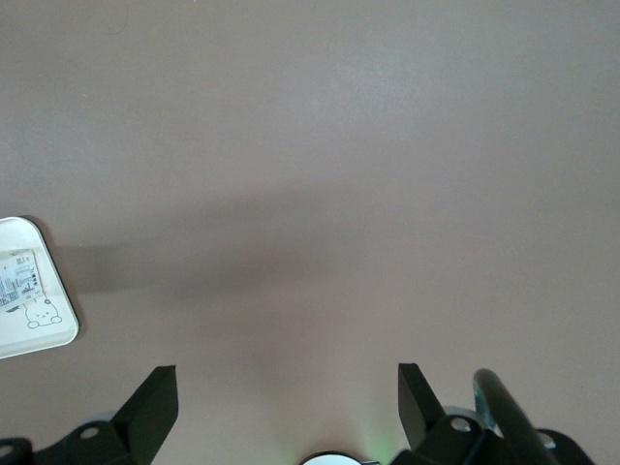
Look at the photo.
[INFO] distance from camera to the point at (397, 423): 65 cm.
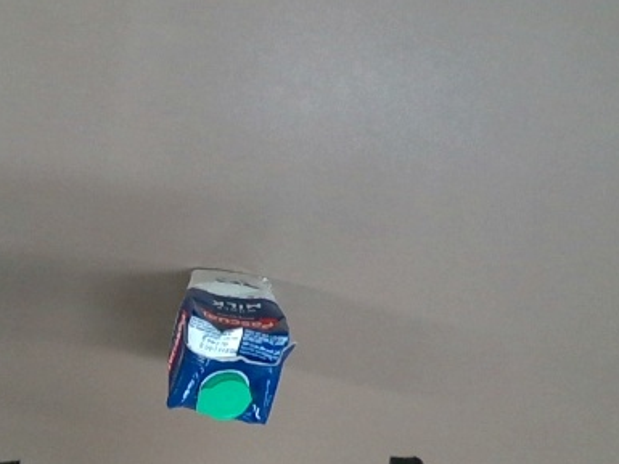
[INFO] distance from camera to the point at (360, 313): 59 cm.
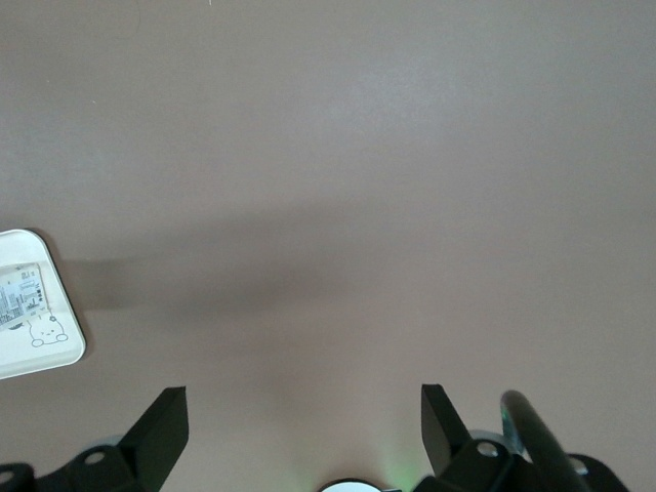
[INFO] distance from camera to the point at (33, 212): 57 cm.
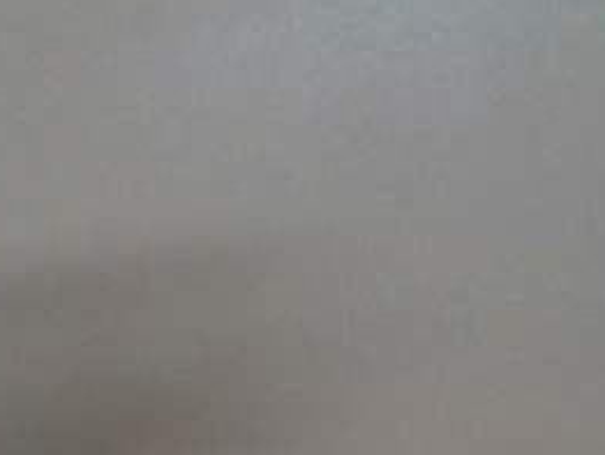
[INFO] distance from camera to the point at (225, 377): 56 cm.
